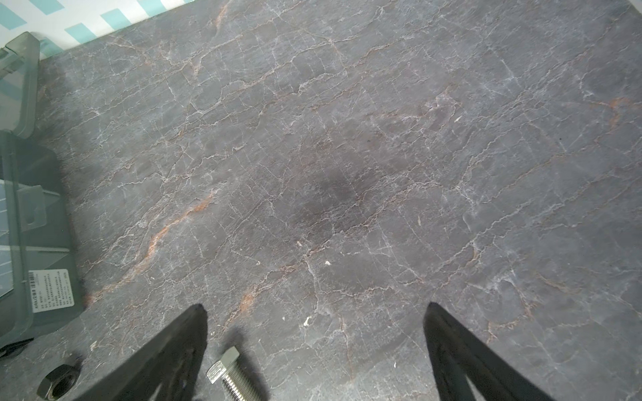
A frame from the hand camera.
I need the actual distance from the point at (480,292) to the point at (460,32), not the on-screen one. Round it. 24 cm
How far is the point at (460,32) from where the picture was taken? Round it. 24 cm
Please estimate how far the point at (552,216) lies from the point at (543,142). Round it. 6 cm
